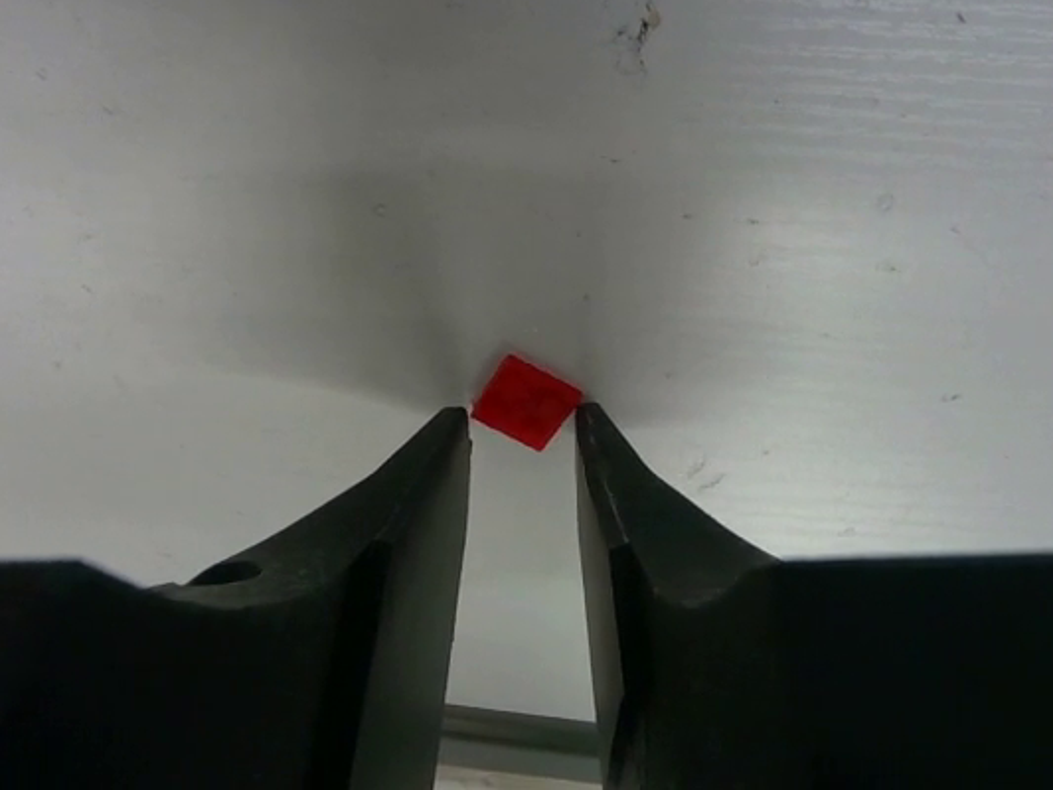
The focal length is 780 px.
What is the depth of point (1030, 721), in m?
0.029
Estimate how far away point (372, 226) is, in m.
0.133
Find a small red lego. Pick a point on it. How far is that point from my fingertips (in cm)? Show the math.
Where the fingertips would meet: pixel (521, 422), depth ~ 14.9 cm
Small red lego: pixel (524, 399), depth ~ 14.9 cm
Ahead = object depth - fingertip depth = 14.9 - 14.9 = 0.0 cm
Right of the fingertips ~ 0.0 cm
Down from the fingertips ~ -0.4 cm
Straight-line distance = sqrt(ahead**2 + right**2 + down**2) = sqrt(0.0**2 + 0.0**2 + (-0.4)**2) = 0.4 cm
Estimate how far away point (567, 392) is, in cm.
14.7
